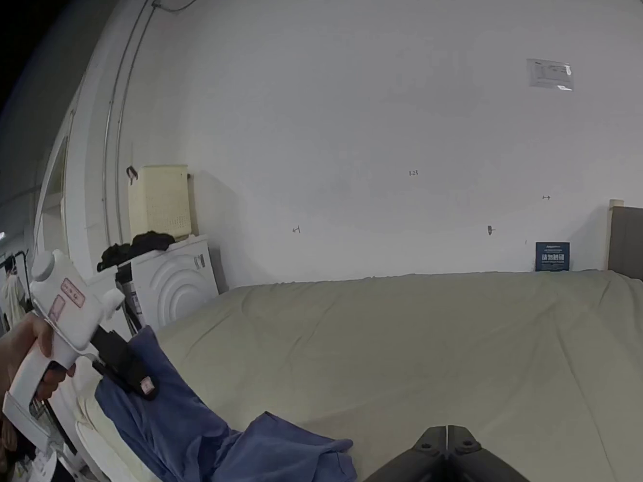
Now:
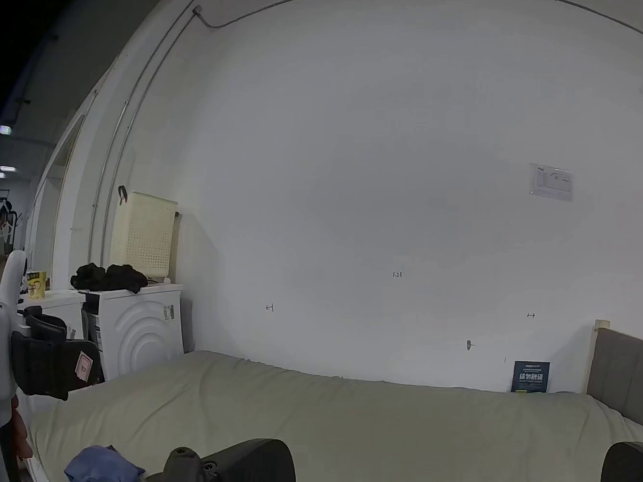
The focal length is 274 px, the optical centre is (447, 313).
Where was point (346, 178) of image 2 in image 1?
[349, 97]
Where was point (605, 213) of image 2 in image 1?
[606, 101]
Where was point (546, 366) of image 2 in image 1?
[566, 246]
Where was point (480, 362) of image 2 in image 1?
[502, 246]
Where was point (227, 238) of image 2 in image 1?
[243, 180]
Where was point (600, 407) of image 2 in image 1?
[621, 278]
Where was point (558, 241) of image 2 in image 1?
[563, 127]
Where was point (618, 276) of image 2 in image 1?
[626, 160]
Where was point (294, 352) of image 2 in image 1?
[325, 265]
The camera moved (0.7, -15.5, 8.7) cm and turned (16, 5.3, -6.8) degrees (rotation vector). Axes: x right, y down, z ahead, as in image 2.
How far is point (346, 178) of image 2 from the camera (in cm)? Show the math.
Same point in image 1: (349, 97)
Lens distortion: too large to triangulate
Depth ≈ 113.6 cm
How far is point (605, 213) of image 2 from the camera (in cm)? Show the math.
Same point in image 1: (606, 101)
Lens distortion: too large to triangulate
Depth ≈ 116.8 cm
